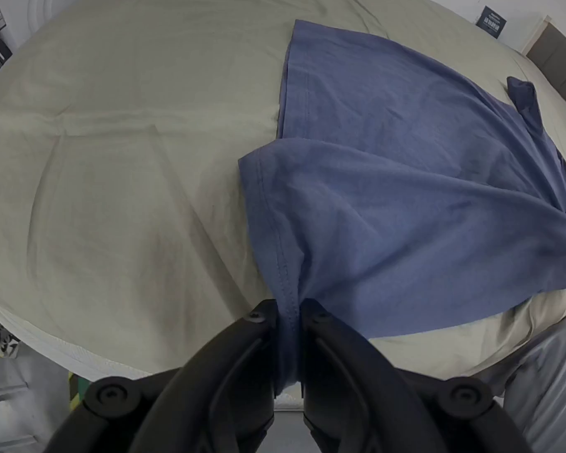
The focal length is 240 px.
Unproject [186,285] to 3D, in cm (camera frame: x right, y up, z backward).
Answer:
(-5.6, -3.6, -13.0)

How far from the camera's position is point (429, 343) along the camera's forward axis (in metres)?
0.13

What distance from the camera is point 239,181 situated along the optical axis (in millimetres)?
154

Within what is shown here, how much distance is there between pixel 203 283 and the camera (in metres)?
0.13

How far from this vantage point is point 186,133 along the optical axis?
16.2cm

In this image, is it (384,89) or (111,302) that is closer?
(111,302)

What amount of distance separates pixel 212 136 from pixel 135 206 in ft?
0.25

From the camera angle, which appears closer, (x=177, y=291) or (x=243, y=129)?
(x=177, y=291)

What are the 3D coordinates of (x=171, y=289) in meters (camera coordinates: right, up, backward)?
(-0.066, -0.038, -0.128)

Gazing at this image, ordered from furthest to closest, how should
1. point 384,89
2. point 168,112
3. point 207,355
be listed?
point 384,89, point 168,112, point 207,355

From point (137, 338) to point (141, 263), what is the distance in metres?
0.05

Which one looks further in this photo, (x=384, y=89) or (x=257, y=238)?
(x=384, y=89)

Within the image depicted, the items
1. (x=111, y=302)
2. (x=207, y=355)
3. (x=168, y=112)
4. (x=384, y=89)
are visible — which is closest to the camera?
(x=207, y=355)

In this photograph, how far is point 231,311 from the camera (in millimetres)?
129

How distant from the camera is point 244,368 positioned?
6.9 cm

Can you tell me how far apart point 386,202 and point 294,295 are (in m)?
0.09

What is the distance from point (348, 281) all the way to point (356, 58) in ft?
0.78

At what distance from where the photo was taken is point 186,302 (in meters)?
0.13

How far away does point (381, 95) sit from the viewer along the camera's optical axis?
192 mm

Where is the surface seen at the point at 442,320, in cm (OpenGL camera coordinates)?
(11.2, -7.0, -13.6)

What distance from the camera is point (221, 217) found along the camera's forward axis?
0.475 feet

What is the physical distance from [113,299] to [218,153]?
123 mm

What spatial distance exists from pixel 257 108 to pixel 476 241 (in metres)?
0.22
